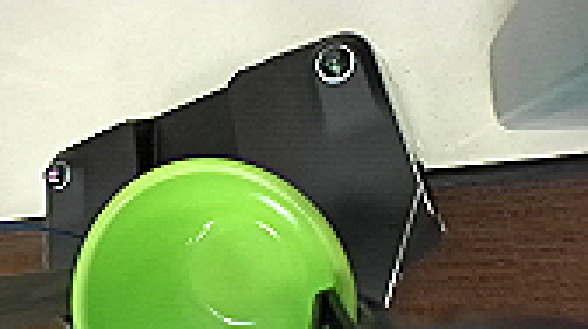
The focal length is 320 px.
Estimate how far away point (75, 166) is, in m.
0.586
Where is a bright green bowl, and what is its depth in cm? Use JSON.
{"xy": [211, 253], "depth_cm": 17.3}
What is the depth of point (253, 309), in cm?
16.7
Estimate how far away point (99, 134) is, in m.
0.595
